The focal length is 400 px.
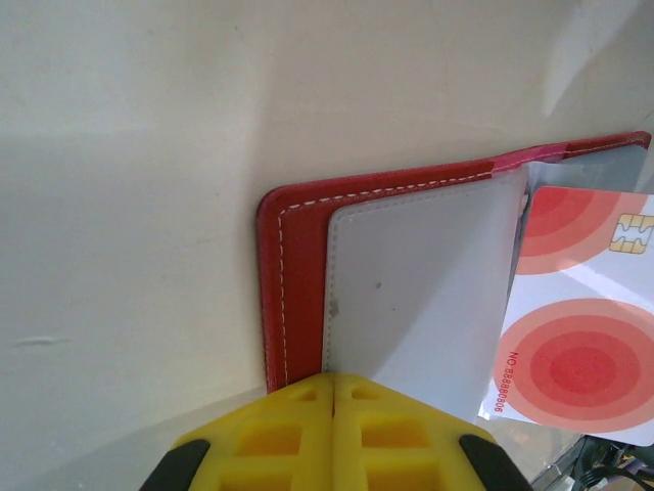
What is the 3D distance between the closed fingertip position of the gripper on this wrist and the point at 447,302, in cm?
3.8

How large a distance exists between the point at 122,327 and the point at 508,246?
9.7 cm

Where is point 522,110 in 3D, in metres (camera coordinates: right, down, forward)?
(0.050, -0.035, 0.103)

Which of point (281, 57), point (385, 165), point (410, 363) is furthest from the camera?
point (410, 363)

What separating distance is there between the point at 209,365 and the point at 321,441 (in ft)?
0.083

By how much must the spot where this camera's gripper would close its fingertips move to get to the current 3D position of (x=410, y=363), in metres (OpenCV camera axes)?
(0.020, -0.003, 0.013)

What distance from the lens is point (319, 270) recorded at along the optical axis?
7.8cm

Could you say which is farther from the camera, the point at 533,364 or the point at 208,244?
the point at 533,364

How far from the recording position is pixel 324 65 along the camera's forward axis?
6.6 cm

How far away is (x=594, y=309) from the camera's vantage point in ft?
0.383

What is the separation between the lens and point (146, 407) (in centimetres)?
7.0

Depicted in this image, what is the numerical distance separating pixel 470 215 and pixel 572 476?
1.131 ft

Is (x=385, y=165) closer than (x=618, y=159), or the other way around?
(x=385, y=165)

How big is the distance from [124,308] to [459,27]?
81mm

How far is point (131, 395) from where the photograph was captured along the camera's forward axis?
67mm

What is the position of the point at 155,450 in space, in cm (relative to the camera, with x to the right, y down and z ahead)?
(-3.2, 3.8, 7.5)

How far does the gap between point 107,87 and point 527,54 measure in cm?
9.3

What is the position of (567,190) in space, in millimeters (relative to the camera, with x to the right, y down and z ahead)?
(65, -15, 107)

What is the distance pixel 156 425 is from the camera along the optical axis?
7.3 centimetres

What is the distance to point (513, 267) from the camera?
119 millimetres

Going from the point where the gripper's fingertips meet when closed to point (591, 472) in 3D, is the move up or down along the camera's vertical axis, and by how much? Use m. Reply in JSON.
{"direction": "down", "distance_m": 0.168}

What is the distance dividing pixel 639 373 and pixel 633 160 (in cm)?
8.0

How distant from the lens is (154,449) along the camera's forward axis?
0.244 ft

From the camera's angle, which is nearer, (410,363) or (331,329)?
(331,329)

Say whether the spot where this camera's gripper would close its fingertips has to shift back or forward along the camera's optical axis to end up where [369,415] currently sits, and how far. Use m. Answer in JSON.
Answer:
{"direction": "back", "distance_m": 0.022}

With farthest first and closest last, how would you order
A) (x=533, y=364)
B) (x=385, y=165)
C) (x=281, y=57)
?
(x=533, y=364) > (x=385, y=165) > (x=281, y=57)

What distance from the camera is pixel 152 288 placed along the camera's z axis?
2.48 inches
